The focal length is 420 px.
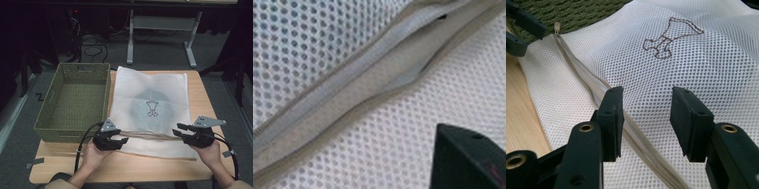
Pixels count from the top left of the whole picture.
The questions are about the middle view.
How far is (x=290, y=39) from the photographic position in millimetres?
175

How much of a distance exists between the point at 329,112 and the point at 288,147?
26mm

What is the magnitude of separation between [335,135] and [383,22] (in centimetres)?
5.5

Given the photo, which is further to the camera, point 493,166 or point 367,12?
point 367,12

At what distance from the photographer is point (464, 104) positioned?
0.22 metres

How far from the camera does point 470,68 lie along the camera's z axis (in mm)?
240

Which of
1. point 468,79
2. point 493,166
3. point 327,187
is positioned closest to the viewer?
point 493,166

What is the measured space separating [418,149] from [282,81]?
69 mm

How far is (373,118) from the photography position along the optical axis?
197 millimetres

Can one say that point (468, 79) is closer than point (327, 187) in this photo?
No

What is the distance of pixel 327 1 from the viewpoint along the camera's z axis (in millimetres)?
185

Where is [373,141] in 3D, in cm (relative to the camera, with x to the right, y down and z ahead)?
(-0.3, 2.1, 18.9)

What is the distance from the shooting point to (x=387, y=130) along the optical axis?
19.6 centimetres

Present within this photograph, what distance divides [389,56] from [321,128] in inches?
2.05

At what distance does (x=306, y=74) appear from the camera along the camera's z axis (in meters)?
0.17

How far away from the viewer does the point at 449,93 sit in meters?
0.22

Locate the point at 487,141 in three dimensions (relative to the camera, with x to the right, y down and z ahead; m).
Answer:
(0.023, 0.011, 0.098)

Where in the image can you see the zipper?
[296, 141]
